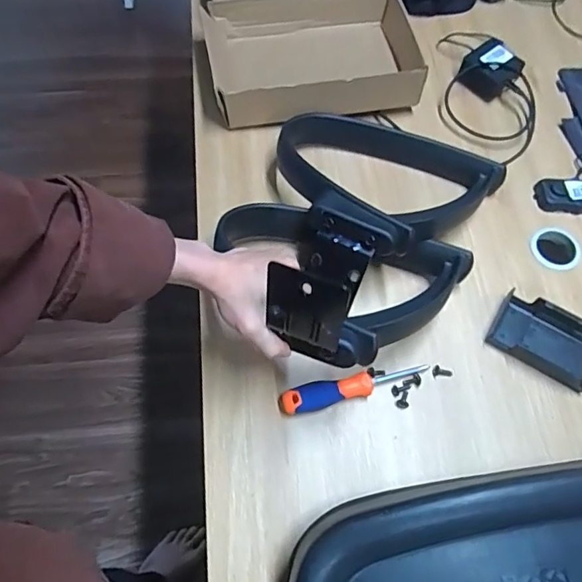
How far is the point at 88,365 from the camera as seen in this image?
4.701 feet

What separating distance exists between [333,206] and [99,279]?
11.78 inches

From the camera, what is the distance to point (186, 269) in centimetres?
47.4

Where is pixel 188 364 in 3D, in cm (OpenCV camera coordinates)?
(-28.4, 20.3, 140.2)

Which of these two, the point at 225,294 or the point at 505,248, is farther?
the point at 505,248

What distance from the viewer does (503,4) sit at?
97.1cm

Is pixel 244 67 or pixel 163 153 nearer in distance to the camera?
pixel 244 67

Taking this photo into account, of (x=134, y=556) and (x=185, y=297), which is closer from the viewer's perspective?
(x=134, y=556)

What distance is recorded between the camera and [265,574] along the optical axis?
20.54 inches

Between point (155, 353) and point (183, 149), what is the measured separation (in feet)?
2.547

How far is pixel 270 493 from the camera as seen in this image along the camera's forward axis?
22.23 inches

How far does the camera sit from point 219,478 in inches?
22.80

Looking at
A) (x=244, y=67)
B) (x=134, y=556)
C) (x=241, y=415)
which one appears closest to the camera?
(x=241, y=415)

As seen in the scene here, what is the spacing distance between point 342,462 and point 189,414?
0.864 metres

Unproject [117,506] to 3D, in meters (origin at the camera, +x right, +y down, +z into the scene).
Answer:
(-0.436, 0.543, 1.275)

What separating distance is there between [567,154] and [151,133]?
4.803 feet

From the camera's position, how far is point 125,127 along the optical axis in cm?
188.0

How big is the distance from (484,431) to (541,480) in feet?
0.465

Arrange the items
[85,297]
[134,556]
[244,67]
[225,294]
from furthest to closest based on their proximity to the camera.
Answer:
[134,556], [244,67], [225,294], [85,297]

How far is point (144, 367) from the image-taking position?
143.2cm

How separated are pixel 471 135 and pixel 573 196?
186 millimetres

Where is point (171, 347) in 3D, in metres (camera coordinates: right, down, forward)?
(-0.338, 0.160, 1.428)

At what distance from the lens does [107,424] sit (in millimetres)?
1364
